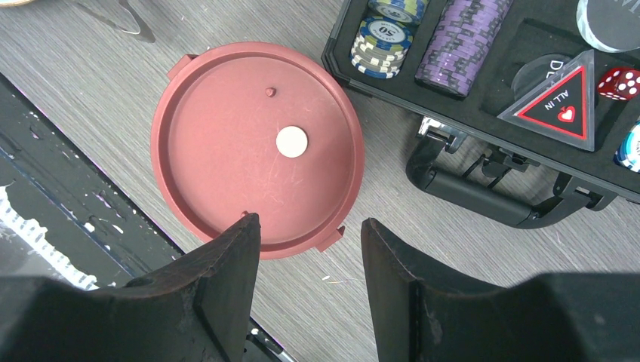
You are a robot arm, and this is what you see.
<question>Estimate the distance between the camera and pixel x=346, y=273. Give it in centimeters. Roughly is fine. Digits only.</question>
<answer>34</answer>
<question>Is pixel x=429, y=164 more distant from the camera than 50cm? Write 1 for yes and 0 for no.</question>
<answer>0</answer>
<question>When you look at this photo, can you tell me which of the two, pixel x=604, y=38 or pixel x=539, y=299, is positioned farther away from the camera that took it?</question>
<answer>pixel x=604, y=38</answer>
